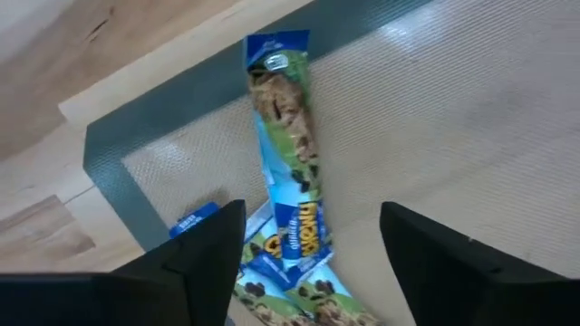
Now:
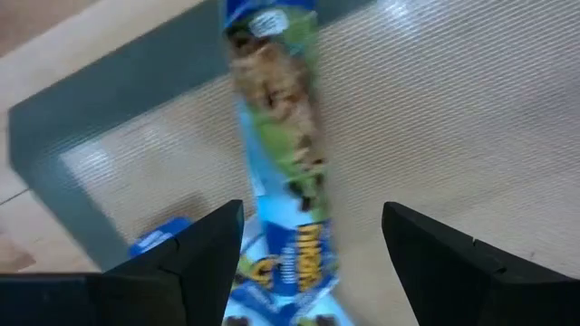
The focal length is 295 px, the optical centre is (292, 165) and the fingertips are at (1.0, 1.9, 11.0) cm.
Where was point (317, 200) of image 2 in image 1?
[312, 184]
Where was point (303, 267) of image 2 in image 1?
[304, 236]
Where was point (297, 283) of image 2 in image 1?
[300, 249]
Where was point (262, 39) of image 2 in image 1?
[272, 72]
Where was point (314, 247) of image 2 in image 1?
[311, 220]
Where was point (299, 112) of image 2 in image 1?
[298, 120]
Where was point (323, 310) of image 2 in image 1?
[321, 276]
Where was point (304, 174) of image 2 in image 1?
[303, 165]
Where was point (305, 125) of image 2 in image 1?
[303, 129]
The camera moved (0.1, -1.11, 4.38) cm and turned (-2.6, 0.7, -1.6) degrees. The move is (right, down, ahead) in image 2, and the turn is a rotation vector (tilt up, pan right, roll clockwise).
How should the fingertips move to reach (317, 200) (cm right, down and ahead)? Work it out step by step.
Match in image 1: (312, 184)
Lens distortion: small
With the camera's turn undone = (312, 184) rotated by (2.6, -0.7, 1.6) degrees = (308, 171)
Disparity in y = 171 - 200 = -29 px
Pixels from centre = 171 - 165 = 6 px
Depth = (focal length * move down - pixels from centre * move ahead) / disparity = (295 * (-1.11) - 6 * 4.38) / (-29) = (-327.45 - 26.28) / (-29) = -353.73 / (-29) = 12.2 cm
Right of the camera = (x - centre x) * depth / focal length = (317 - 292) * 12.2 / 295 = 1.0 cm
Down from the camera = (y - centre y) * depth / focal length = (200 - 165) * 12.2 / 295 = 1.4 cm
Offset = (right, down, depth) - fingertips = (1.0, 1.4, 12.2) - (1.0, 1.9, 11.0) = (0.0, -0.5, 1.2) cm
If I closed now, would that point be between the fingertips? maybe
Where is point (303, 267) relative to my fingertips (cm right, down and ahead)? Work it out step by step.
Match in image 1: (304, 236)
Lens distortion: small
With the camera's turn undone = (304, 236) rotated by (2.6, -0.7, 1.6) degrees = (299, 222)
Disparity in y = 222 - 267 = -45 px
Pixels from centre = 222 - 165 = 57 px
Depth = (focal length * move down - pixels from centre * move ahead) / disparity = (295 * (-1.11) - 57 * 4.38) / (-45) = (-327.45 - 249.66) / (-45) = -577.11 / (-45) = 12.8 cm
Right of the camera = (x - centre x) * depth / focal length = (303 - 292) * 12.8 / 295 = 0.5 cm
Down from the camera = (y - centre y) * depth / focal length = (267 - 165) * 12.8 / 295 = 4.4 cm
Offset = (right, down, depth) - fingertips = (0.5, 4.4, 12.8) - (1.0, 1.9, 11.0) = (-0.5, 2.5, 1.8) cm
If I closed now, would that point be between the fingertips? no
